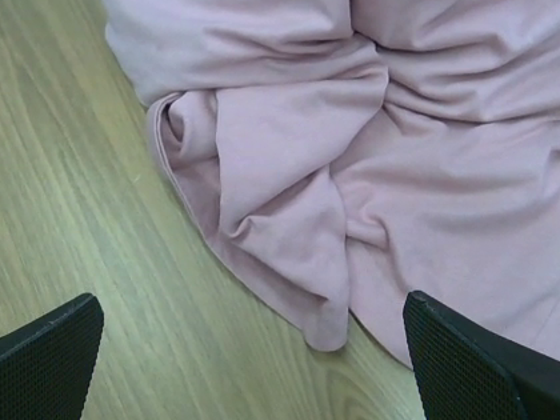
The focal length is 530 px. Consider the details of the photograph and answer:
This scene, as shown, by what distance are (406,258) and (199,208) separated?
11.0cm

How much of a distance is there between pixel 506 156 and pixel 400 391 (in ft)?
0.42

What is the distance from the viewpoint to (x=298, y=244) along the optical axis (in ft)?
0.82

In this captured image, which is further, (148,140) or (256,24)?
(148,140)

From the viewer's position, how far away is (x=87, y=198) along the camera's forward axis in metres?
0.30

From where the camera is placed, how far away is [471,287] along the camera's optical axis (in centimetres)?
26.5

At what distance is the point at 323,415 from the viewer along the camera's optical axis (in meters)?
0.25

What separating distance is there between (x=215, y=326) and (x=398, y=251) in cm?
10.2

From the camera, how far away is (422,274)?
26.9cm

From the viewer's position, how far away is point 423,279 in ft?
0.88

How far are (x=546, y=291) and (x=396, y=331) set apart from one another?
0.253 ft

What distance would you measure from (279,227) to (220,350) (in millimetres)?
73

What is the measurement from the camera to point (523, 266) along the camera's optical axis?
266mm

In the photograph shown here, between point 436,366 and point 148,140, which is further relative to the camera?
point 148,140

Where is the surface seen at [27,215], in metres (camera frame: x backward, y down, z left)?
(-0.303, 0.003, 0.148)

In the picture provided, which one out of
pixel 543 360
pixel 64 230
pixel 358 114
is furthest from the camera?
pixel 64 230

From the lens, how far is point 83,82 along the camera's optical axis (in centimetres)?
32.9

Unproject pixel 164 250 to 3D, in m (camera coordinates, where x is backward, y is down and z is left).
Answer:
(-0.288, 0.022, 0.064)

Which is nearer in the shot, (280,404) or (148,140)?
(280,404)

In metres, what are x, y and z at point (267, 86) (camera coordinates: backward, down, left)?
(-0.268, -0.062, 0.007)

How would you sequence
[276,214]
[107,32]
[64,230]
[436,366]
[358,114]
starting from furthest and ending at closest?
1. [107,32]
2. [64,230]
3. [358,114]
4. [276,214]
5. [436,366]

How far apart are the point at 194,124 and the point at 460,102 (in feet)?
0.46

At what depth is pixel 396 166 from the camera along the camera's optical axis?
0.909ft
